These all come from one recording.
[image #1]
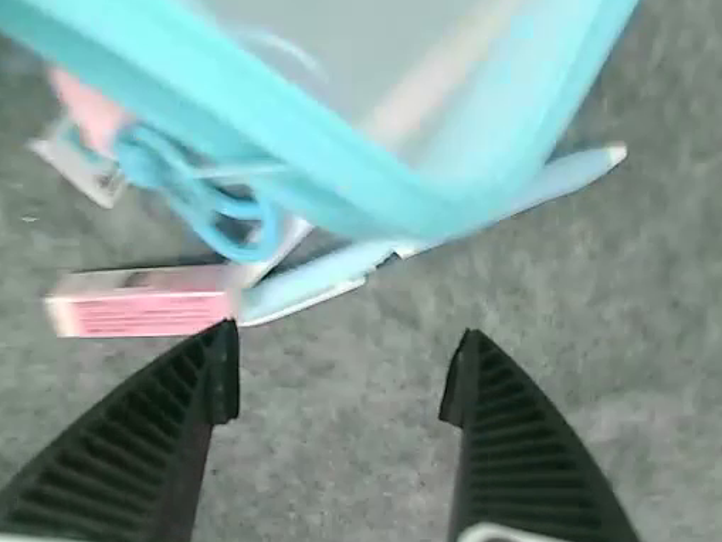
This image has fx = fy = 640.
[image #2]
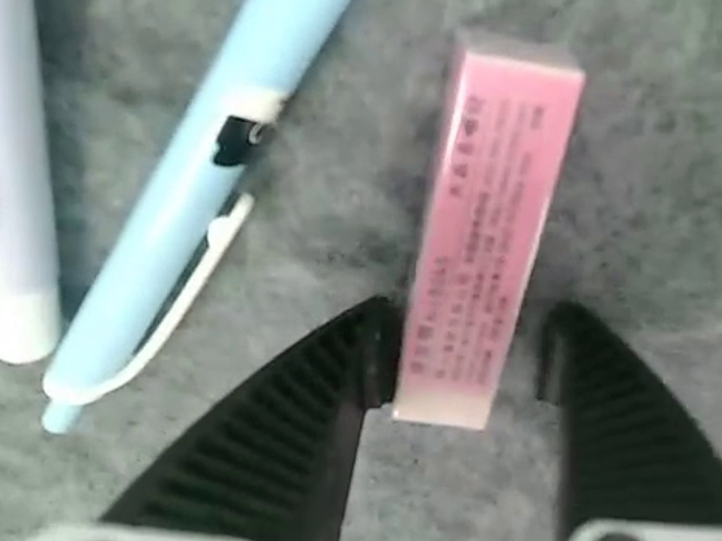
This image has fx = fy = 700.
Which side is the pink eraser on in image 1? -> Left
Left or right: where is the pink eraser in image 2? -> Right
